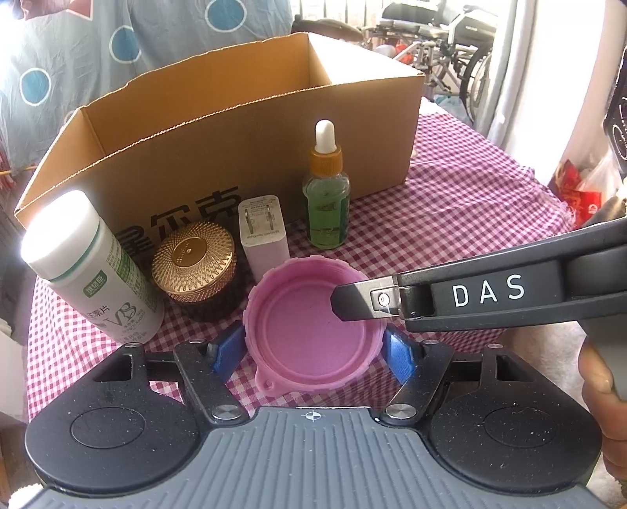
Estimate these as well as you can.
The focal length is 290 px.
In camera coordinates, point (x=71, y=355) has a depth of 0.16 metres.
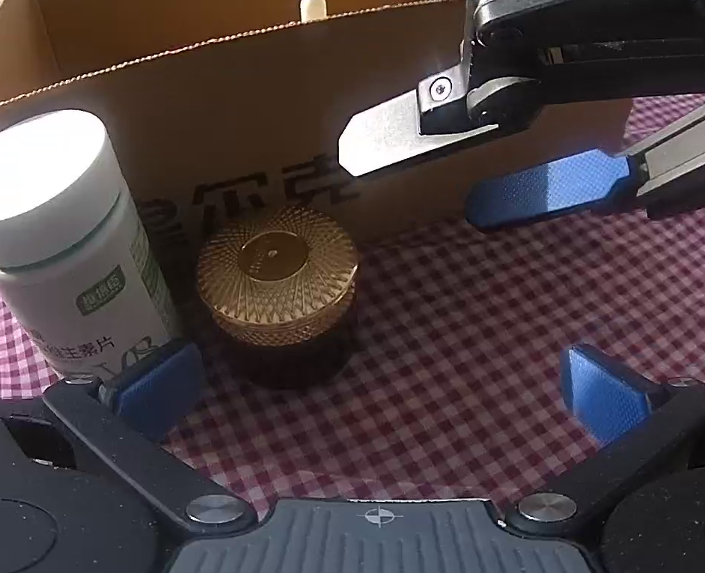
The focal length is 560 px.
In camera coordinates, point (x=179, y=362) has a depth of 0.12 metres.
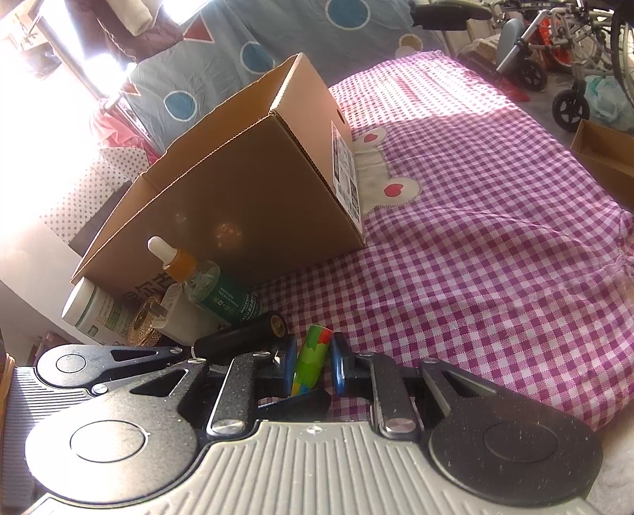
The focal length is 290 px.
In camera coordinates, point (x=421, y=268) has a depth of 0.16 metres.
